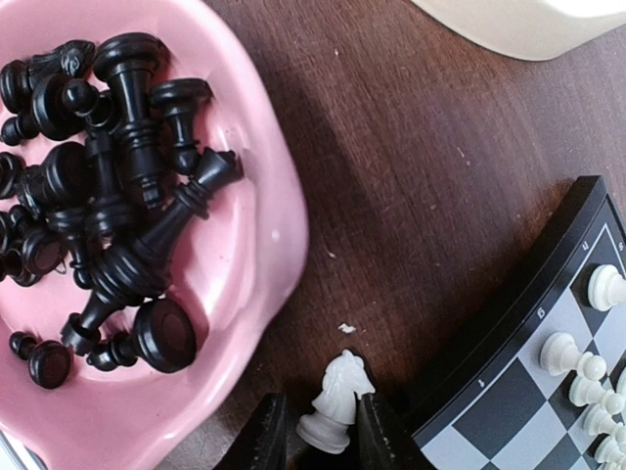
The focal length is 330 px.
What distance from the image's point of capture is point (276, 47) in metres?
0.096

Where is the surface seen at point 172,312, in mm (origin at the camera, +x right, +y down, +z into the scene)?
(-37, 20, 77)

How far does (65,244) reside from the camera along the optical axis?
0.243 ft

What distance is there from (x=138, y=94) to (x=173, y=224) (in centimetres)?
3.5

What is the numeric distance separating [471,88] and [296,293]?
0.094 meters

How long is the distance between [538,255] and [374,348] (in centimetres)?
6.7

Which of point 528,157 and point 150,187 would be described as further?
point 528,157

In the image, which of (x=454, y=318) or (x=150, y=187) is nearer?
(x=150, y=187)

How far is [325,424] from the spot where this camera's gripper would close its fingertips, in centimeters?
0.6

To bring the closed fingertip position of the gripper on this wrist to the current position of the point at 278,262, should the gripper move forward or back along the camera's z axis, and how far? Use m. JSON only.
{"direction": "back", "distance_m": 0.036}

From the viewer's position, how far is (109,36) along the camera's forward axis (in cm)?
7.0

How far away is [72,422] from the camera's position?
6.4cm

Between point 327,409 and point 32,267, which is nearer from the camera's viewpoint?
point 32,267

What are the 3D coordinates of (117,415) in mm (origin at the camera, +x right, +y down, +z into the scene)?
(-54, 49, 69)

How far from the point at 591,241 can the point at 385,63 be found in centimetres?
9.9

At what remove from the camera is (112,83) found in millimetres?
69

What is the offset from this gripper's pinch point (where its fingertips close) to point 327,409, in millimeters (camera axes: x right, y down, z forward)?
(1, 1, 2)

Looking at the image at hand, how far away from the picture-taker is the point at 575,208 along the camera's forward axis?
9.8 cm

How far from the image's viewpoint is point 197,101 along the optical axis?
75mm

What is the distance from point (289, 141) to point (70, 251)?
7.1 centimetres

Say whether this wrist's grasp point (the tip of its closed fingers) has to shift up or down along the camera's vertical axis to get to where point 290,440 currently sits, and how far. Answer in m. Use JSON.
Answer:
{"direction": "down", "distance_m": 0.017}

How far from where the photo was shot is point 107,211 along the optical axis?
0.067m

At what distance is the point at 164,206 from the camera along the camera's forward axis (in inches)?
3.01

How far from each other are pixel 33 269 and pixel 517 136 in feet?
0.546

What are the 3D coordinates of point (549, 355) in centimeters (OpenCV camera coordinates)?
(7.9, 4.2, 8.9)
